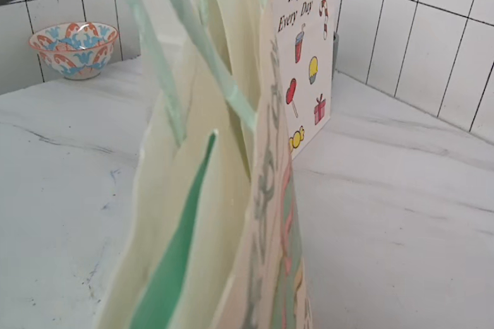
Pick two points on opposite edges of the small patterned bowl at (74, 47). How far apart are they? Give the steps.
Actual size ≈ 9.1 cm
Edges: (72, 22), (72, 79)
Apparent size = 79 - 22 = 57 px
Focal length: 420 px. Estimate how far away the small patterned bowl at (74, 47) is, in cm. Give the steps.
Depth = focal length * actual size / apparent size = 420 * 9.1 / 57 = 67.1 cm
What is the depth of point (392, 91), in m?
0.704
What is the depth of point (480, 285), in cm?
38.2
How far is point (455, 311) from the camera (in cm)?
35.9
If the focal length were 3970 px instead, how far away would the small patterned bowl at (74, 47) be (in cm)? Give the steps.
Depth = focal length * actual size / apparent size = 3970 * 9.1 / 57 = 633.8 cm
